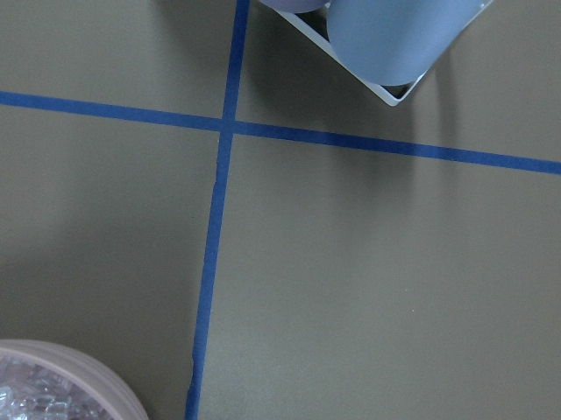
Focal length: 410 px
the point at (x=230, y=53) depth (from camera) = 31.9 centimeters
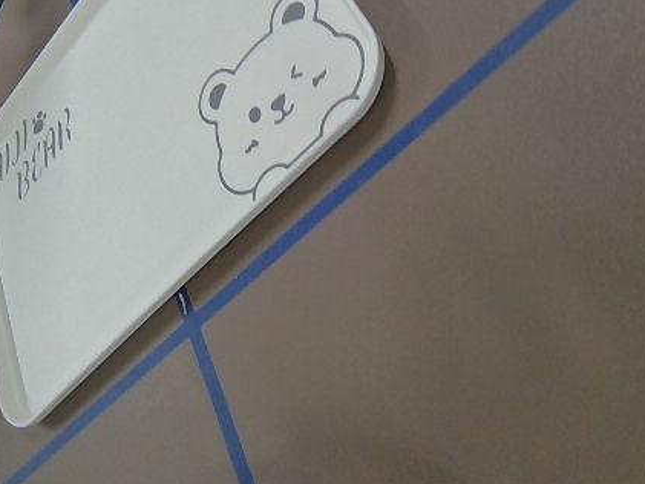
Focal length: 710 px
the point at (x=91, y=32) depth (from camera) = 54.4 centimeters
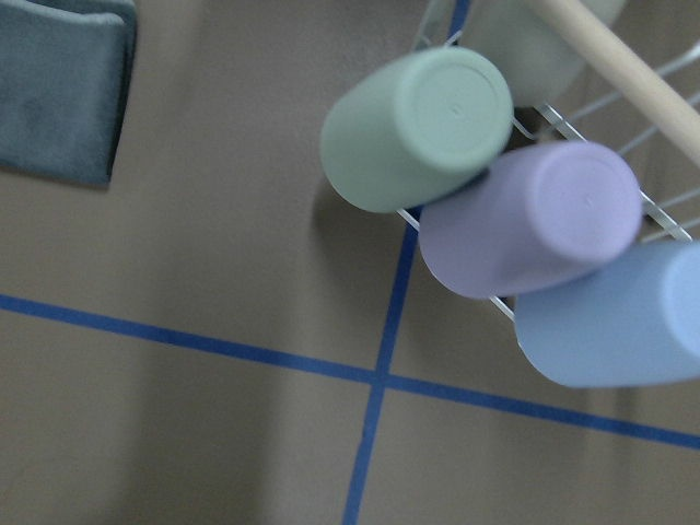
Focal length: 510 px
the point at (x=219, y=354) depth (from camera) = 34.9 centimeters
